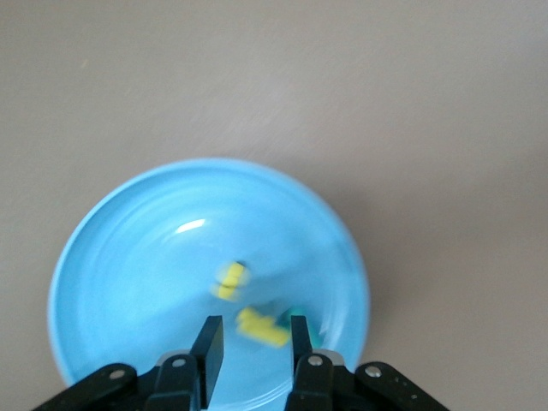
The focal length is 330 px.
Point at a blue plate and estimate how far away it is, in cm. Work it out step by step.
Position in the image: (141, 263)
Opposite edges: (61, 255), (368, 312)
Size in the image = √((368 − 61)² + (312 − 255)²) = 312 px
Physical size ≈ 19.6 cm
Distance = focal length × physical size ÷ size in the image = 330 × 19.6 ÷ 312 = 20.7 cm
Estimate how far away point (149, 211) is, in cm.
21.2
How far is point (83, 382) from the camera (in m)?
0.10
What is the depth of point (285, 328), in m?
0.22
